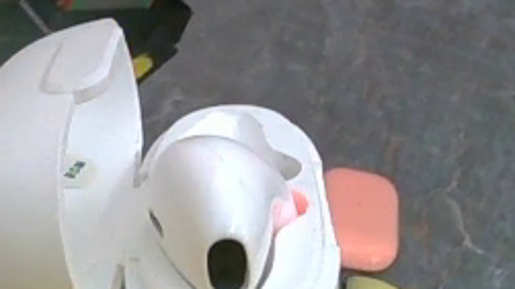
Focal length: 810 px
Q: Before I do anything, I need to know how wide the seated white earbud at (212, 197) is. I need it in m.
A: 0.013 m.
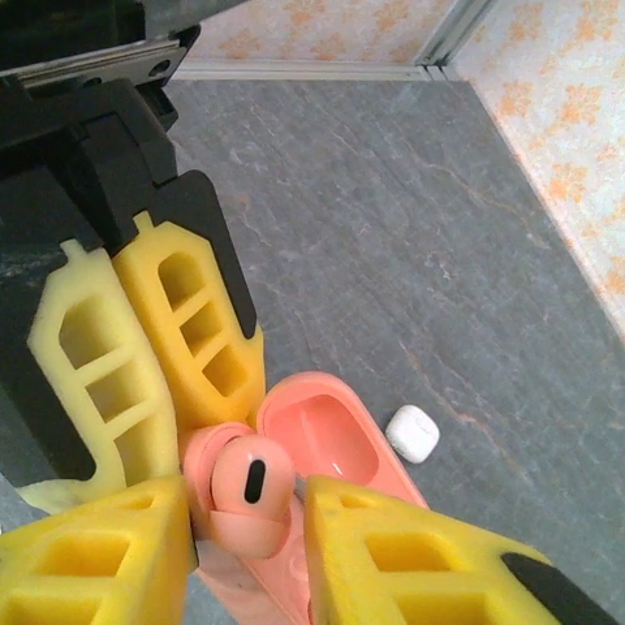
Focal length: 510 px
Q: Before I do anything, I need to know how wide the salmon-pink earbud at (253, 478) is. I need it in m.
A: 0.014 m.
